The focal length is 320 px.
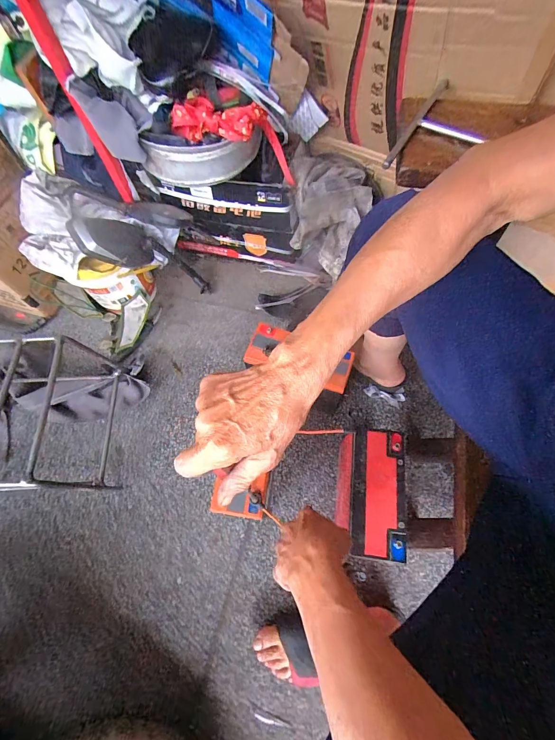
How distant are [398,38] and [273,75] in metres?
0.235

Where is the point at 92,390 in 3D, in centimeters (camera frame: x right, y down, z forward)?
(-40.9, 4.5, 71.8)

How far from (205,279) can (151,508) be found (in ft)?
1.792

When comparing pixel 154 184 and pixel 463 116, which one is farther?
pixel 154 184

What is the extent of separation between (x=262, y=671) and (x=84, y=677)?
0.291 m

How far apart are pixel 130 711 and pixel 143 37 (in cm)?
112.6

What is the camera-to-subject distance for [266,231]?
769mm

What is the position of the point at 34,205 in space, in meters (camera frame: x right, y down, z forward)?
(-0.503, -0.341, 0.673)

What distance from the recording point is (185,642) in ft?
1.792

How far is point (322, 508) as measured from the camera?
2.059 feet

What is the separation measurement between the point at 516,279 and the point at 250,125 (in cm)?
48.5

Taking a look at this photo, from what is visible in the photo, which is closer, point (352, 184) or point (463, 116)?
point (463, 116)

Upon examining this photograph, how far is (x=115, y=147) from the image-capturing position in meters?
0.598

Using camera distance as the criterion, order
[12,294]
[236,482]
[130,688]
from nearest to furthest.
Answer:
[236,482] → [130,688] → [12,294]

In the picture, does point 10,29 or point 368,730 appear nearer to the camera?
point 368,730

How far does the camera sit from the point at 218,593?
1.882 ft

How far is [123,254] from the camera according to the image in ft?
2.168

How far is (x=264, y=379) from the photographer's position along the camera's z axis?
0.256m

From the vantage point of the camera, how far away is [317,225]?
26.00 inches

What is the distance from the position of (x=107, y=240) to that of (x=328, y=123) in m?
0.489

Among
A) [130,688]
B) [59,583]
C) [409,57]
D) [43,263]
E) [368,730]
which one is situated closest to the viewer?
[368,730]

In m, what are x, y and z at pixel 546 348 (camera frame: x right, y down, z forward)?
(0.300, -0.024, 0.362)

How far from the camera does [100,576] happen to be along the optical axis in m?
0.602
